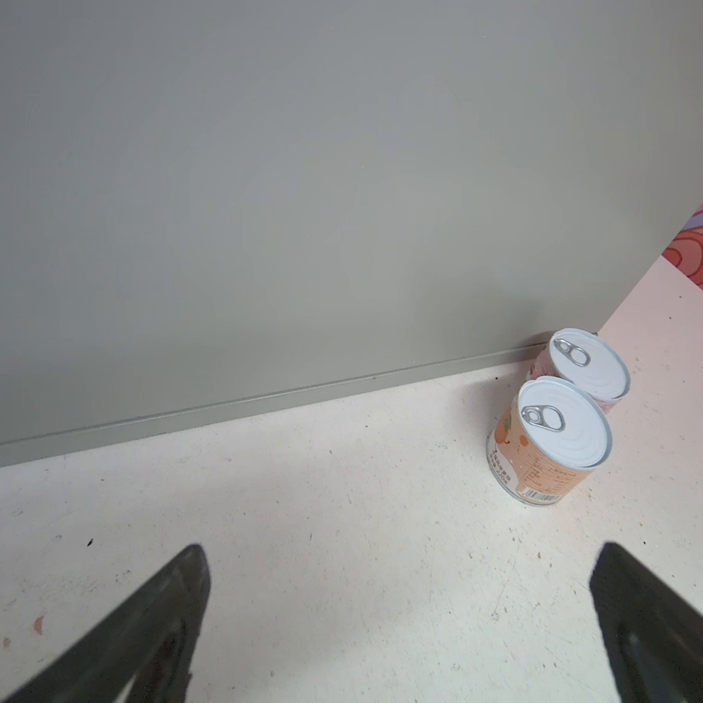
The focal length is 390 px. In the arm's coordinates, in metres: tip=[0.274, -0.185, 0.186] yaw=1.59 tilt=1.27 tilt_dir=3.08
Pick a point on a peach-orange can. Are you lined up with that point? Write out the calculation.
Peach-orange can: at (550, 437)
Going straight down, the gripper lands at: (316, 685)
Error right in the picture ≈ 0.142 m
Error up in the picture ≈ 0.124 m
Picture right, in the arm's axes = (cos(yaw), sin(yaw)) = (cos(1.59), sin(1.59)) = (-0.019, 1.000)
Picture up, in the arm's axes = (-sin(yaw), cos(yaw)) = (-1.000, -0.019)
Move = error right * picture right + error up * picture up = 0.142 * (-0.019, 1.000) + 0.124 * (-1.000, -0.019) = (-0.127, 0.140) m
Target = tip + move = (0.274, -0.185) + (-0.127, 0.140) = (0.147, -0.045) m
Distance to move = sqrt((-0.127)^2 + 0.140^2) = 0.189 m
Lined up (within 0.02 m)? 0.189 >= 0.02, so no
